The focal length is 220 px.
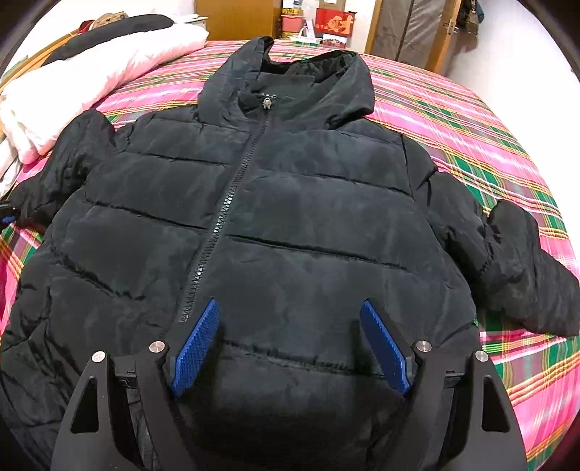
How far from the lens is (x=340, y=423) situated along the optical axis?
0.094m

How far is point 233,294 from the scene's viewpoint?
0.454ft

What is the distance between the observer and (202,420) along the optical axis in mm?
91

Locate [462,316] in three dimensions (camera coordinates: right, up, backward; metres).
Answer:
(0.139, -0.058, -0.128)

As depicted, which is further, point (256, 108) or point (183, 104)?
point (183, 104)

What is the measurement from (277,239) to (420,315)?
4.64 inches

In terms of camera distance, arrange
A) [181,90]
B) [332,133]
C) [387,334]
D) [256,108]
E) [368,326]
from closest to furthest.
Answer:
1. [387,334]
2. [368,326]
3. [332,133]
4. [256,108]
5. [181,90]

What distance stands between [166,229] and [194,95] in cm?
36.6

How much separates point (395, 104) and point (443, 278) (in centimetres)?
43.4

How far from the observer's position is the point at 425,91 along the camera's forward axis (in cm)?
48.2

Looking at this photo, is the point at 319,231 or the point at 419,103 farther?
the point at 419,103

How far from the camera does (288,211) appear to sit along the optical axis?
174 millimetres

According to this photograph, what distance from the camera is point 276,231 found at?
0.165 metres

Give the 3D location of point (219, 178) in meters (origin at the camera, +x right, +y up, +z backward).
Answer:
(-0.061, 0.059, -0.190)

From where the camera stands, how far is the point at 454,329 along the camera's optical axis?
123 mm

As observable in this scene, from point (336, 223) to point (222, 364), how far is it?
128 millimetres

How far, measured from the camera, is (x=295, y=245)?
0.159 metres

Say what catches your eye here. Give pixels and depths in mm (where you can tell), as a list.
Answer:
- plaid bedspread (471, 138)
- black puffer jacket (290, 217): 171 mm
